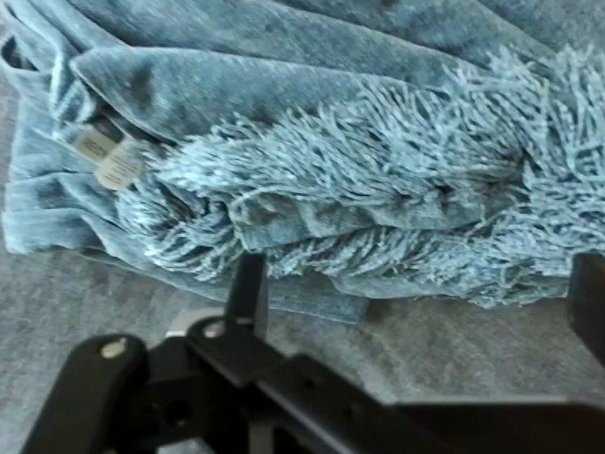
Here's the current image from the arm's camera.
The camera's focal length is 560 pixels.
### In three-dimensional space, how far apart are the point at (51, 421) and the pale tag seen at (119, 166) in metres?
Between the point at (51, 421) and the pale tag seen at (119, 166), the distance is 0.450 m.

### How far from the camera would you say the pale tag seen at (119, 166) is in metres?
The range from the camera to the pale tag seen at (119, 166) is 0.514 m.

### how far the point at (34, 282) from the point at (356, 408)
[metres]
The estimated distance from the point at (356, 408) to the point at (34, 282) is 0.623 m.

